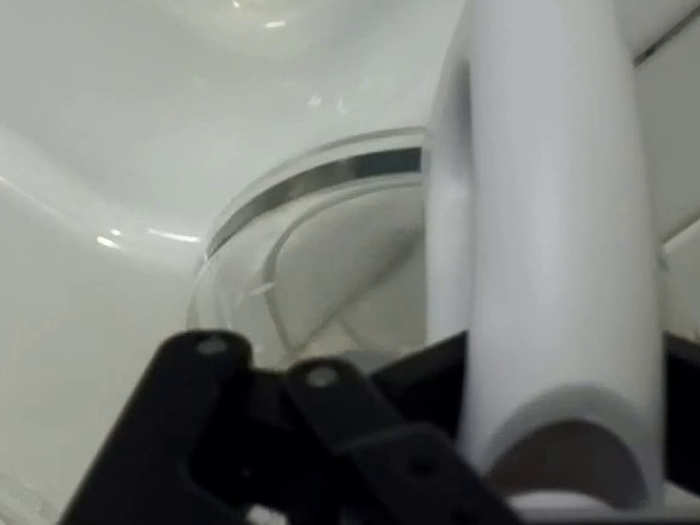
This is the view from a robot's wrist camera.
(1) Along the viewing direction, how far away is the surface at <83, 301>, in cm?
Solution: 31.4 cm
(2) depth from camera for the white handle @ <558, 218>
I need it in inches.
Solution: 5.4 in
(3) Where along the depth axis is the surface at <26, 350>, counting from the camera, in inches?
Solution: 12.8 in
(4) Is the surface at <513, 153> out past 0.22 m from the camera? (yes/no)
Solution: No
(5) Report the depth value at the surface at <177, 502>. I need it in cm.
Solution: 9.9 cm
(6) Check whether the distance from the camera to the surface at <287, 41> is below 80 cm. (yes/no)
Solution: Yes
